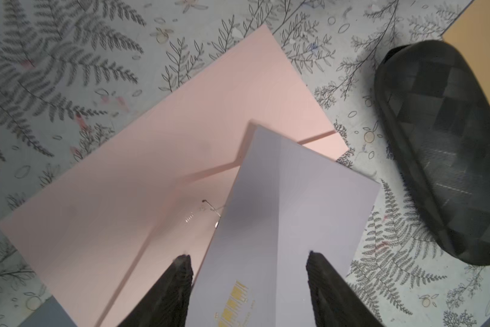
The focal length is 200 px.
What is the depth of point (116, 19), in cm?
13.8
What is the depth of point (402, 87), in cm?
13.5
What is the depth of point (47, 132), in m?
0.134
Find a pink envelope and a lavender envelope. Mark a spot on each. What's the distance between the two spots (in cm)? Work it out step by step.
Pink envelope: at (99, 233), depth ≈ 13.8 cm
Lavender envelope: at (300, 204), depth ≈ 15.2 cm
Difference in the image plane ≈ 14.1 cm
Depth difference = 15.2 - 13.8 = 1.4 cm
Distance = √(difference in the image plane² + depth difference²) = √(14.1² + 1.4²) = 14.2 cm
